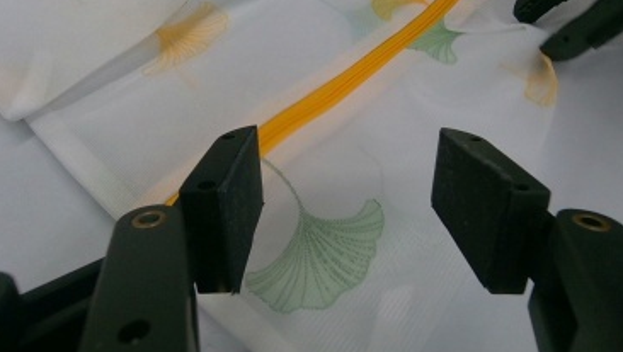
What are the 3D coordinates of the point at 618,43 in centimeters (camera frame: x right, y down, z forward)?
(17.1, -7.4, 19.6)

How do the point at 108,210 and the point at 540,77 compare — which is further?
the point at 540,77

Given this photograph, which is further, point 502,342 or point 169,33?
point 169,33

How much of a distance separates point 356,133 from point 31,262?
0.438ft

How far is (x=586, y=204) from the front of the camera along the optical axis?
0.523 ft

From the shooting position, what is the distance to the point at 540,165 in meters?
0.166

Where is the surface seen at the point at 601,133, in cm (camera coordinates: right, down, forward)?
(14.2, -2.1, 17.4)

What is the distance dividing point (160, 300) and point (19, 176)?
0.132 m

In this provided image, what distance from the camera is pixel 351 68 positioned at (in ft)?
0.586

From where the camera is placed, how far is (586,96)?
182 mm

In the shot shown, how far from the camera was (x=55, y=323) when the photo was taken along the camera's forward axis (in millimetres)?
65

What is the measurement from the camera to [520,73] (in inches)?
7.36

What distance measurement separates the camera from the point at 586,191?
162 millimetres

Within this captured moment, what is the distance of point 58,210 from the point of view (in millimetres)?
144

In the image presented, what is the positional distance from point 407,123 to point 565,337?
4.65 inches

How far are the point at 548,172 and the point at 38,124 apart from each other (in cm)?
22.5

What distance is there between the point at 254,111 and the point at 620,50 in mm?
202

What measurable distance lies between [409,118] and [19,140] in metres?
0.167

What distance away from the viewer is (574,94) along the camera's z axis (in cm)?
18.3

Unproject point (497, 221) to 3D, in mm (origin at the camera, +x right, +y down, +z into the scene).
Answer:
(41, 10, 79)
